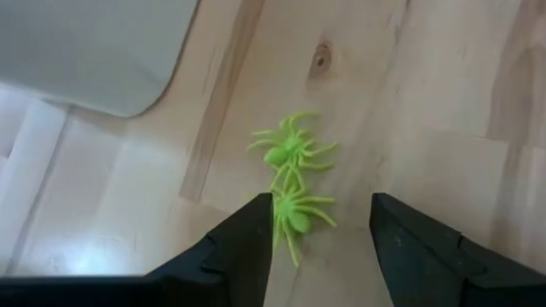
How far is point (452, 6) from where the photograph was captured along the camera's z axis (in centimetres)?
11.0

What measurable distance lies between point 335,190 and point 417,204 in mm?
27

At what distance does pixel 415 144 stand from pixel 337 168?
0.027 meters

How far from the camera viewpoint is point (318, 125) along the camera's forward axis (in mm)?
123

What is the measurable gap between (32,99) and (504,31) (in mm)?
243

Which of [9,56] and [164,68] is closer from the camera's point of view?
[9,56]

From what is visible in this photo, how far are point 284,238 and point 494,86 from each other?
86 millimetres

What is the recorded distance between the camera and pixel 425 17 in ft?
0.373

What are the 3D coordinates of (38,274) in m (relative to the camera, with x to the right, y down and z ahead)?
(-0.116, 0.060, 0.171)

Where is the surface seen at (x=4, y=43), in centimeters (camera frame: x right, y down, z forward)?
(-7.9, -3.2, 10.2)

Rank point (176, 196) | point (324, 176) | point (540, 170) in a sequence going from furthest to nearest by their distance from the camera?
point (176, 196), point (324, 176), point (540, 170)

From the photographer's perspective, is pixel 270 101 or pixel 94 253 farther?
pixel 94 253

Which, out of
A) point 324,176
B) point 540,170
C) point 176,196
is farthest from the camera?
point 176,196

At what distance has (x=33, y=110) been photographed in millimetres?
204

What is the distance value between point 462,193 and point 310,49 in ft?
0.251

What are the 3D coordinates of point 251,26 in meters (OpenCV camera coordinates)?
(-0.009, -0.056, 0.147)

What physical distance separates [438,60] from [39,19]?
0.128 metres

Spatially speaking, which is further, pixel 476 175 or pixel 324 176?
pixel 324 176

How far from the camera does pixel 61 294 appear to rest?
36mm

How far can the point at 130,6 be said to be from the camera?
5.18 inches

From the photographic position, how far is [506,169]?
94 mm

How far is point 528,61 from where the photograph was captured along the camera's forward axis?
97 millimetres

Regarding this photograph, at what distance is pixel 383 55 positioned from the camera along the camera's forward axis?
11.7 cm
